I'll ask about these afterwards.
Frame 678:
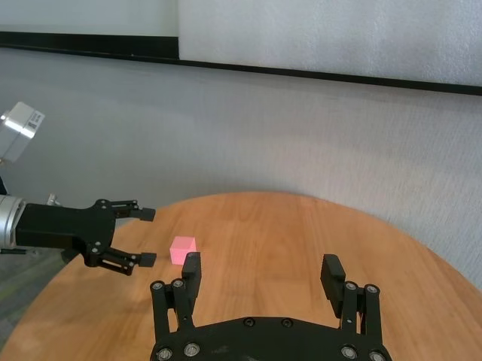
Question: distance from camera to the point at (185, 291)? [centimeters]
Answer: Around 13.6 cm.

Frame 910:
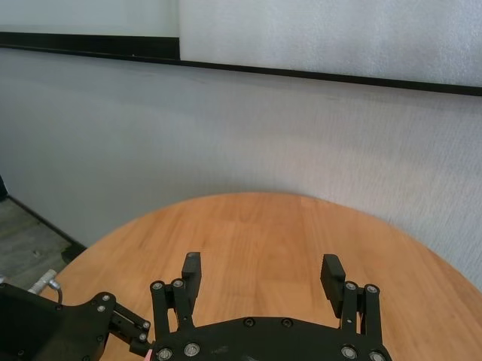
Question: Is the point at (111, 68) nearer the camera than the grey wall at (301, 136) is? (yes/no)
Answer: No.

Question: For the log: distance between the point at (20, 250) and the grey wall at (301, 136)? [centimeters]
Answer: Around 186.9 cm.

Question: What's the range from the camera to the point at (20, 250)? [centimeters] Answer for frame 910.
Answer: Around 171.5 cm.

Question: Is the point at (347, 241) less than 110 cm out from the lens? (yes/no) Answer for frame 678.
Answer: Yes.

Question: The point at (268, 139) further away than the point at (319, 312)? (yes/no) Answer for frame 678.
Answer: Yes.

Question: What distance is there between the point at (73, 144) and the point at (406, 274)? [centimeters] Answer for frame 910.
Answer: Around 120.3 cm.

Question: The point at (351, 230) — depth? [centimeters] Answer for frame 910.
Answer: Around 52.2 cm.

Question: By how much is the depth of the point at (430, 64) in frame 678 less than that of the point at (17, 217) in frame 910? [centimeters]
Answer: 159.0 cm.

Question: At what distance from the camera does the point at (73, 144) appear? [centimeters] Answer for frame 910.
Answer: Around 116.8 cm.

